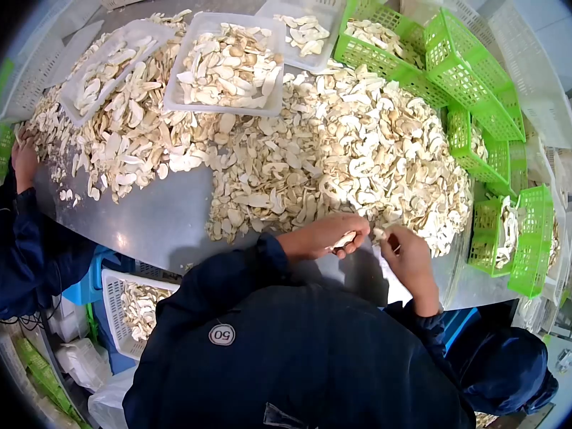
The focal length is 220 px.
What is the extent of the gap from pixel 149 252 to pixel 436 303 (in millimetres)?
537

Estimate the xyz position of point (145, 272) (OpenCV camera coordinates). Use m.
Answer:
(-0.689, 0.282, 0.882)

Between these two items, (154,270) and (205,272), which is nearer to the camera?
(205,272)

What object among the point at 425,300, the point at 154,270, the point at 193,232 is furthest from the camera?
the point at 154,270

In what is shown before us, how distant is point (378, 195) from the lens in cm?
40.6

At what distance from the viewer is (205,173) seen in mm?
376

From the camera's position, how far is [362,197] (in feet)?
1.33

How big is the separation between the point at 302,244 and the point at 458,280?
1.619 ft

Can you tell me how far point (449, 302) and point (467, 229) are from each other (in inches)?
8.47

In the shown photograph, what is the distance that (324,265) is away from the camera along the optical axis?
0.41 metres

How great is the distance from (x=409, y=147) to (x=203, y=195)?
414mm

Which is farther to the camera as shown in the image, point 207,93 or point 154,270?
point 154,270

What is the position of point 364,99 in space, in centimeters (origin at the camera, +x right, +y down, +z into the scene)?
(16.2, -24.5, 39.5)

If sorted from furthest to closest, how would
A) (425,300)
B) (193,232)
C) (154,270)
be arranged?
(154,270) > (193,232) > (425,300)

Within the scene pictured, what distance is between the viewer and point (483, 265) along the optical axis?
0.39 meters

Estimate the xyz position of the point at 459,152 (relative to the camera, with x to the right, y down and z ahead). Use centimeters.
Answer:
(41.3, -15.0, 38.9)

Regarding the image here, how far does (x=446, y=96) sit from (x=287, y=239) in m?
0.50

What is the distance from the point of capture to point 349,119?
1.282 ft

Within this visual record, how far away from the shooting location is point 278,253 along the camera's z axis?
0.32 meters

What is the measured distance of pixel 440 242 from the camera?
1.441 ft

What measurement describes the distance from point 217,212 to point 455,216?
54.7 cm

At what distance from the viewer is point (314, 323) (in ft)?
0.72
